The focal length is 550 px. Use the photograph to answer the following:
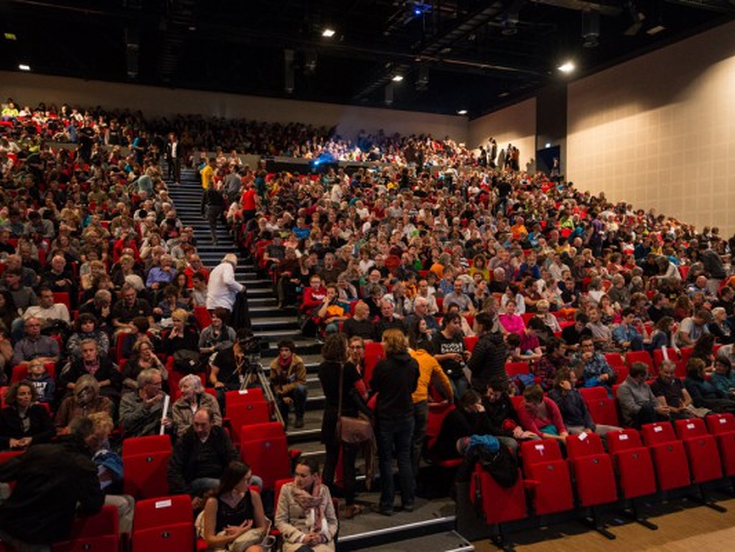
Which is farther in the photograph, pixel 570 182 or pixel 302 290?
pixel 570 182

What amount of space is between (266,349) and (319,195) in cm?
655

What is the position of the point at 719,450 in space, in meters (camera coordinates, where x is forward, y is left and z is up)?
(5.21, -3.32, -1.65)

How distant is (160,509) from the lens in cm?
334

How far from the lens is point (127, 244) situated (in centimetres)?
807

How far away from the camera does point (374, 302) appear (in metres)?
6.83

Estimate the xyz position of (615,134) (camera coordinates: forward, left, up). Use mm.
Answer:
(16564, -7428, 4229)

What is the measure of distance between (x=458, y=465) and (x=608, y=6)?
39.8 feet

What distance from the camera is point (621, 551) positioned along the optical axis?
13.6ft

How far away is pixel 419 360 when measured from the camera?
4540 mm

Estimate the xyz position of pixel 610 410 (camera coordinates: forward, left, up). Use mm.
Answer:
(5528, -2424, -1343)

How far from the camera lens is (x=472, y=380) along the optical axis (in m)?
5.05

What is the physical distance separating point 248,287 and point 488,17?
29.5 feet

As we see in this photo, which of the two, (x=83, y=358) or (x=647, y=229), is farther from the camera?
(x=647, y=229)

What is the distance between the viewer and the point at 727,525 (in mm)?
4591

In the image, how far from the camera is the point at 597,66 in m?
17.0

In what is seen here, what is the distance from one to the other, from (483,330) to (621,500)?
1.88 metres

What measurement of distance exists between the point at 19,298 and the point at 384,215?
752cm

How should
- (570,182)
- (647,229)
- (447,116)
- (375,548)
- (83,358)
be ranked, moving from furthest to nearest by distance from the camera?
(447,116)
(570,182)
(647,229)
(83,358)
(375,548)

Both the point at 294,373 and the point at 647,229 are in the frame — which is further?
the point at 647,229

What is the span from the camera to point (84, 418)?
3589mm

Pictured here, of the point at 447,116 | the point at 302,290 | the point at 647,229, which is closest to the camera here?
the point at 302,290

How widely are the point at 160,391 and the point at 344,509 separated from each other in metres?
1.76
